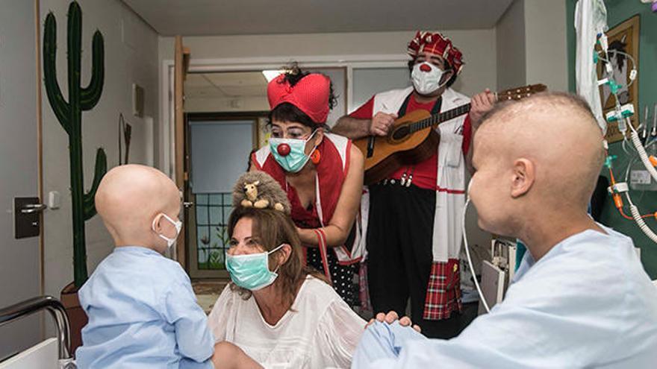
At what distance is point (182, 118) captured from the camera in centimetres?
317

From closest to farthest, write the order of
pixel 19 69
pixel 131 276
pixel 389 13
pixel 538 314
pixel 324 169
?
1. pixel 538 314
2. pixel 131 276
3. pixel 324 169
4. pixel 19 69
5. pixel 389 13

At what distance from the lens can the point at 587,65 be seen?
1519mm

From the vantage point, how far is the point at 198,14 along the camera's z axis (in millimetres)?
3559

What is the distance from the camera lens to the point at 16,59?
222 cm

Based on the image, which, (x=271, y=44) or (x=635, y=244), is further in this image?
(x=271, y=44)

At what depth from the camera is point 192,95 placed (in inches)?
235

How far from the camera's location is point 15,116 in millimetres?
2213

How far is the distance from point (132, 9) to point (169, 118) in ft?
3.13

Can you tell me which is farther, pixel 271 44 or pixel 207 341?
pixel 271 44

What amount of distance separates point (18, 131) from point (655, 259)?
2.97 meters

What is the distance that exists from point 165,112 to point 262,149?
2426mm

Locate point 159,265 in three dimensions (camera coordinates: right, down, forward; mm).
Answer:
(-384, 185, 1052)

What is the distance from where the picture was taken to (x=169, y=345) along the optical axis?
103 centimetres

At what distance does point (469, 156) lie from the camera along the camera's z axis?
2477mm

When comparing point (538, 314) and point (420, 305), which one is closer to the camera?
point (538, 314)

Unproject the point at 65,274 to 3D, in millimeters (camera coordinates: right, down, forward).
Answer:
(-1518, 521, 2674)

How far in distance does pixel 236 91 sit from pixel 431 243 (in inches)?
165

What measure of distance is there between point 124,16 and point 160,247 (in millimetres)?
2932

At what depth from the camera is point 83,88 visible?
2865mm

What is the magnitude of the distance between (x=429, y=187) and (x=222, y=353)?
1.52 metres

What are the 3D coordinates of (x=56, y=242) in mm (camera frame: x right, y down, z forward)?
(-1512, 324, 2576)

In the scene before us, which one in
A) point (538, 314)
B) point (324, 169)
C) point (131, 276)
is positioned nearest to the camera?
point (538, 314)
